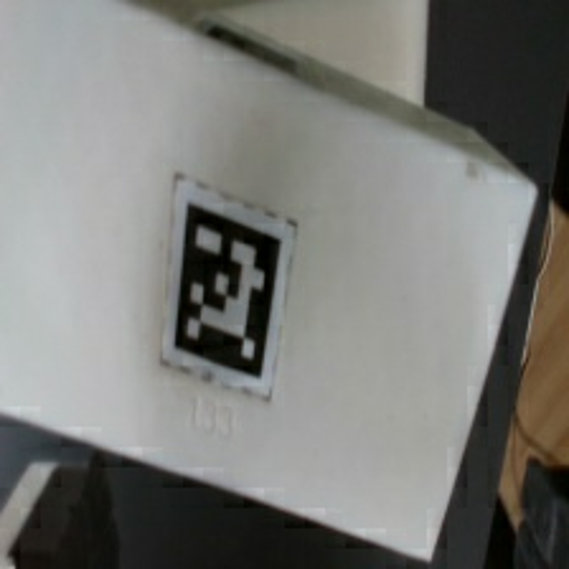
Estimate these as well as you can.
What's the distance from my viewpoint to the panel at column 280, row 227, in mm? The depth is 82 mm.
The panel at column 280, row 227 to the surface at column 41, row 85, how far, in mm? approx 47 mm
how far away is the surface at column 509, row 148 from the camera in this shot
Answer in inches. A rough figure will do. The depth is 11 in.
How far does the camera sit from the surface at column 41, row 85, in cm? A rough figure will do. Approximately 8 cm.
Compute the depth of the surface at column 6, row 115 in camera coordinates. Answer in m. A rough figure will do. Depth: 0.08 m.
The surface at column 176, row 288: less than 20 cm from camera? Yes.
